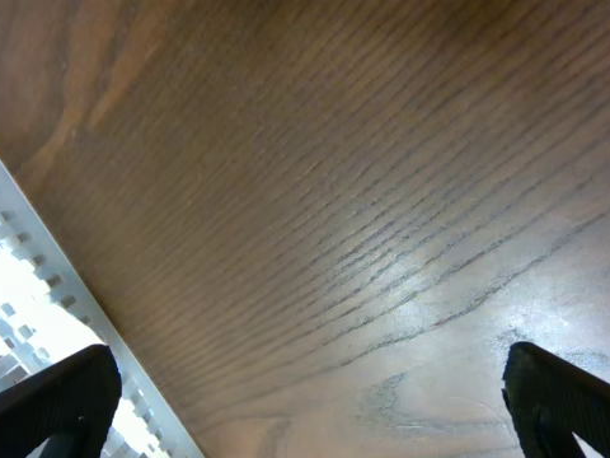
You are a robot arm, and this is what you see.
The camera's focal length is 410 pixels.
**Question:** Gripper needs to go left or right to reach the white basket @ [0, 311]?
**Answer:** Left.

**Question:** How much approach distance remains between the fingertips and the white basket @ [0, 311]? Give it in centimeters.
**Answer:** 9.0 centimeters.

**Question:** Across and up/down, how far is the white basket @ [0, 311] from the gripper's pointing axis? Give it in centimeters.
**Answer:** Left: 14.7 centimeters / down: 4.7 centimeters.

